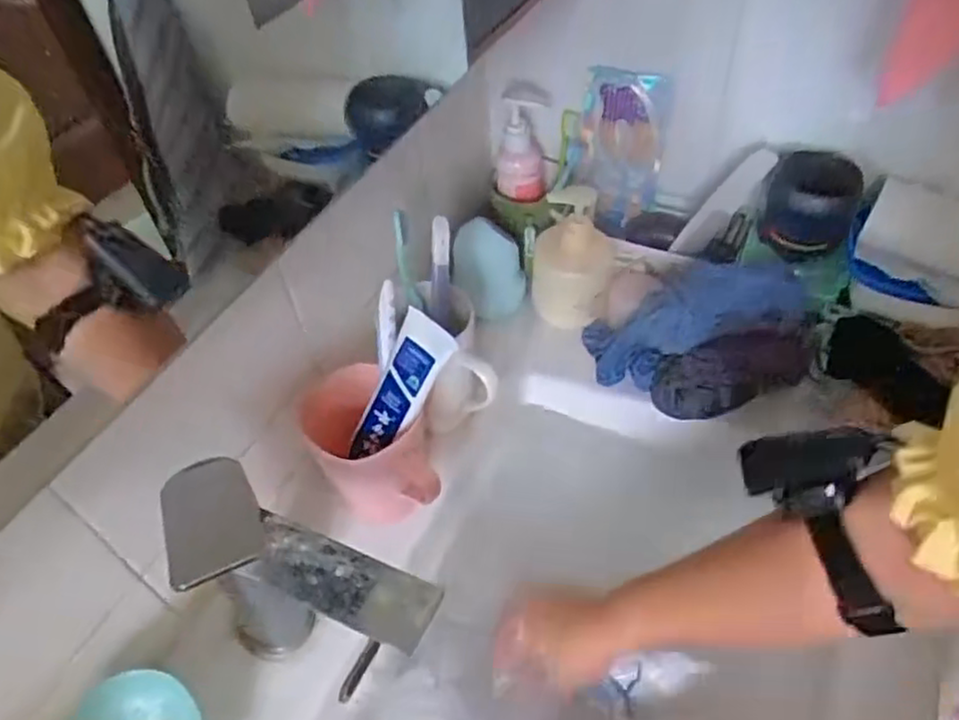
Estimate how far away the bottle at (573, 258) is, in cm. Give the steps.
Opposite edges: (592, 190), (554, 327)
True size ≈ 13.6 cm
Size in pixels = √((592 - 554)² + (327 - 190)²) = 142 px
Focal length ≈ 700 px
Distance from the camera = focal length × true size / size in pixels = 700 × 13.6 / 142 = 67.0 cm
